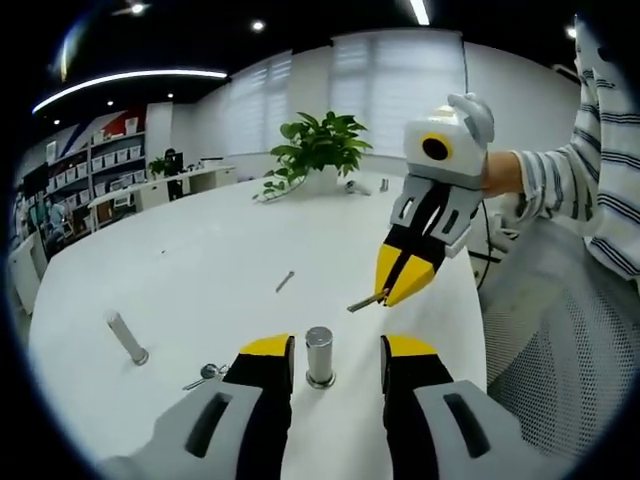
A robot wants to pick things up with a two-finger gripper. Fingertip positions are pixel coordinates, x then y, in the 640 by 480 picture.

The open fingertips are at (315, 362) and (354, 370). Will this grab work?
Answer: No

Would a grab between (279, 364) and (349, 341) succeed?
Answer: Yes

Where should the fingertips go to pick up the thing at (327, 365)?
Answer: [[294, 357], [345, 357]]

